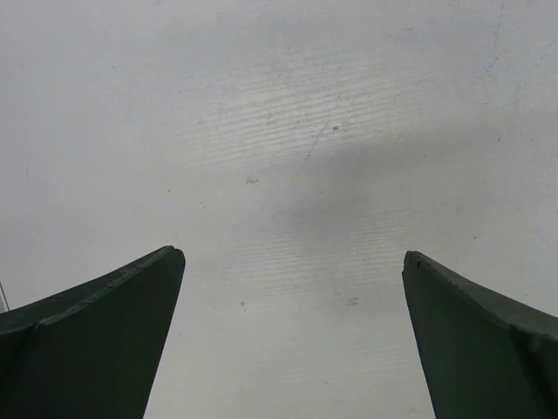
The depth at the surface at x=186, y=43 is 27.1 cm.
The estimated distance from the surface at x=281, y=91 to the surface at x=186, y=43 is 7.5 cm.
The surface at x=112, y=213 is at a depth of 30.2 cm.
The depth at the surface at x=409, y=30 is 24.9 cm.
The camera is separated from the surface at x=281, y=91 by 26.8 cm.
Relative to the camera, the surface at x=418, y=163 sits at a depth of 26.4 cm.
As far as I can tell, the surface at x=404, y=199 is 26.9 cm from the camera.
Measured in 3D, the distance from the surface at x=409, y=30 to the surface at x=404, y=199 is 11.5 cm.
